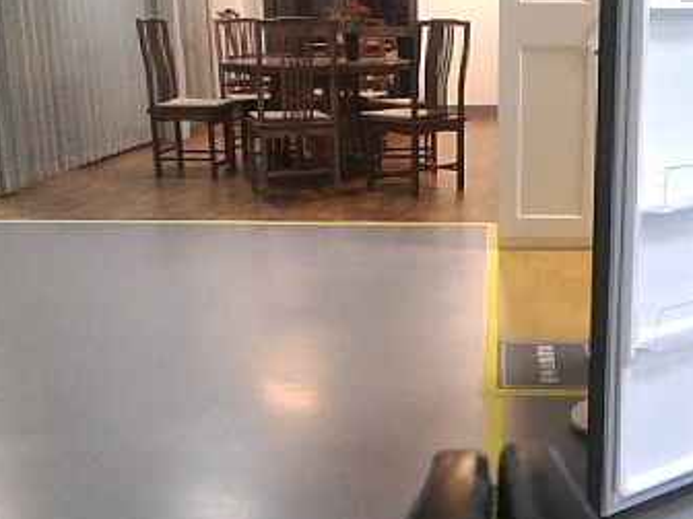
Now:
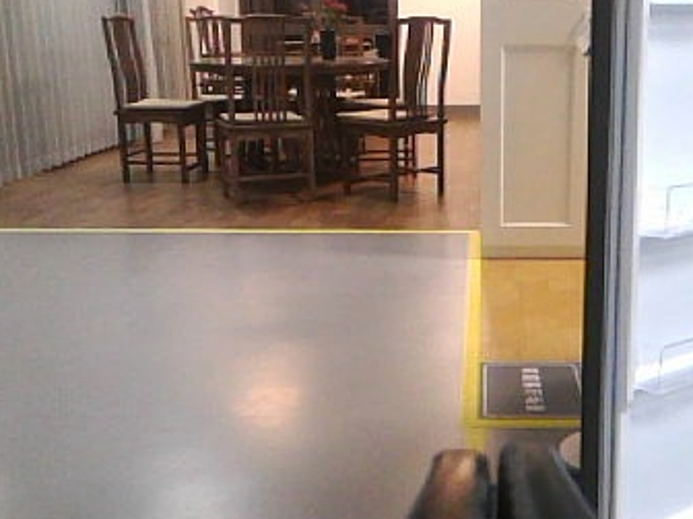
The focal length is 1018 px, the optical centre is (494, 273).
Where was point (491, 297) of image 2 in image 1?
[508, 283]
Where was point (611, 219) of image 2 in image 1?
[615, 198]
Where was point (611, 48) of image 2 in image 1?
[616, 48]
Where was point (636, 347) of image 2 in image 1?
[637, 309]
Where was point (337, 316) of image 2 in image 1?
[364, 299]
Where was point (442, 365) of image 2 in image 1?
[463, 342]
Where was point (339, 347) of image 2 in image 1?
[367, 326]
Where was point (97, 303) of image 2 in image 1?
[140, 287]
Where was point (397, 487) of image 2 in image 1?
[423, 444]
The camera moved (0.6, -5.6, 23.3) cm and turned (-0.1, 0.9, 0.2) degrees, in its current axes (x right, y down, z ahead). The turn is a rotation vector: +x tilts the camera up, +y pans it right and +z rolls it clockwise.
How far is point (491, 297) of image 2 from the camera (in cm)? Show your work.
Same point in image 1: (508, 283)
Lens distortion: small
Without the rotation = (508, 283) rotated by (0.1, -0.9, -0.2) degrees = (492, 281)
Shift in y = 281 − 297 = -16 px
Pixels from centre = 281 − 273 = 8 px
Depth = (focal length × move down − pixels from centre × move ahead) / shift = (1018 × (-5.6) − 8 × 23.3) / (-16) = (-5700.8 − 186.4) / (-16) = -5887.2 / (-16) = 367.9 cm
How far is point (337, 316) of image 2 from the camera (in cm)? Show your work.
Same point in image 1: (364, 299)
Lens distortion: small
Without the rotation = (364, 299) rotated by (0.1, -0.9, -0.2) degrees = (348, 298)
Shift in y = 298 − 316 = -18 px
Pixels from centre = 298 − 273 = 25 px
Depth = (focal length × move down − pixels from centre × move ahead) / shift = (1018 × (-5.6) − 25 × 23.3) / (-18) = (-5700.8 − 582.5) / (-18) = -6283.3 / (-18) = 349.1 cm
